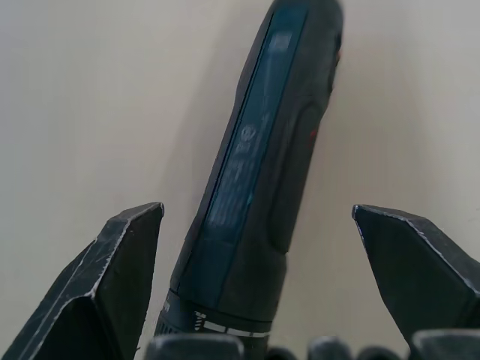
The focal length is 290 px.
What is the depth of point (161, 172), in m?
0.127
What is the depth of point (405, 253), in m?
0.075
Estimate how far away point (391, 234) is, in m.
0.081
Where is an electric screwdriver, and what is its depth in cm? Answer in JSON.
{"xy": [230, 268], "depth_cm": 8.4}
